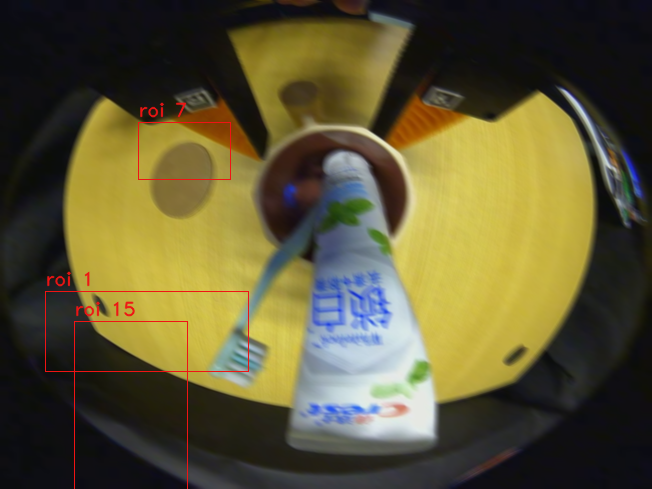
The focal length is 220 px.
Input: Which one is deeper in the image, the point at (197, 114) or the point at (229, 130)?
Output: The point at (229, 130)
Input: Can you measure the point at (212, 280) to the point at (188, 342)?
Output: 14.6cm
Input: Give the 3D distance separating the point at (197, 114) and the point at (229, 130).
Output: 2.4cm
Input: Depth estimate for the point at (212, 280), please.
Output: 21.7cm
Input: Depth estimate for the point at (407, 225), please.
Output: 20.0cm
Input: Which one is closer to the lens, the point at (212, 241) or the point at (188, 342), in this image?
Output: The point at (212, 241)
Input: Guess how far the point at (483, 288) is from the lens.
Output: 21.2cm
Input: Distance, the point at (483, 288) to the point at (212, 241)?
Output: 32.1cm
